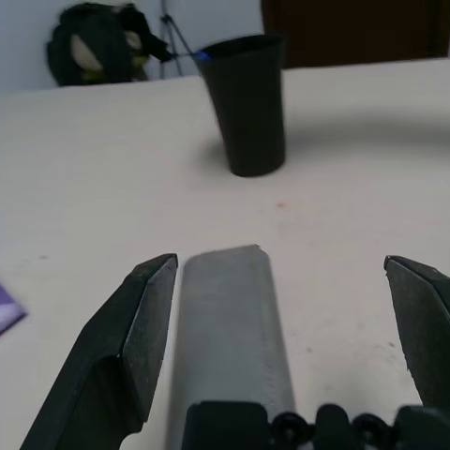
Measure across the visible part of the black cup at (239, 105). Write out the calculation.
Actual size ~ 13.0 cm
Opposite edges: (239, 39), (241, 175)
Size in the image = sqrt((241 - 239)**2 + (175 - 39)**2) = 136 px
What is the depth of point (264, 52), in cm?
28.7
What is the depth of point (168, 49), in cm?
178.4
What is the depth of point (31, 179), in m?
0.458
